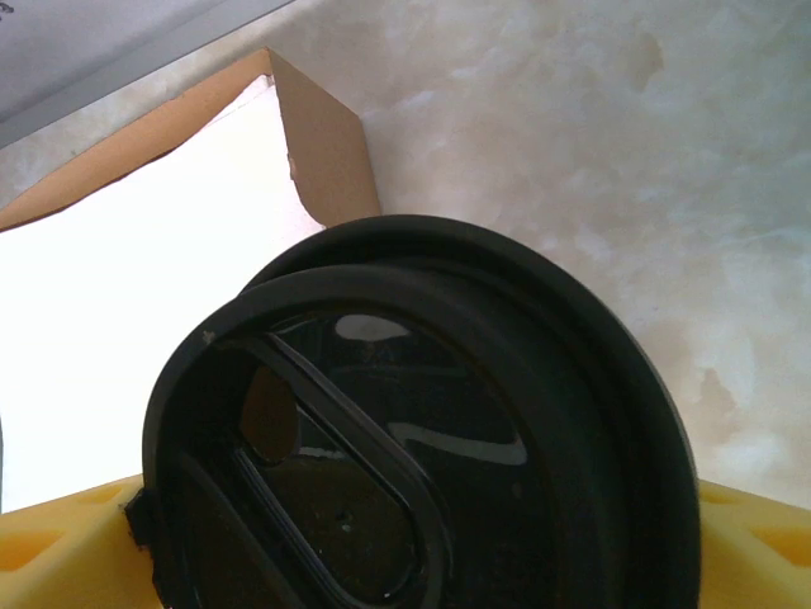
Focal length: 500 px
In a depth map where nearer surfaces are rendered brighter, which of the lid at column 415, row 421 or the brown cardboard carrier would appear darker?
The brown cardboard carrier
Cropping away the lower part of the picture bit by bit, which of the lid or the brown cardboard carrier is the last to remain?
The brown cardboard carrier
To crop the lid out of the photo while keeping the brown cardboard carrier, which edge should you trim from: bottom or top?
Bottom
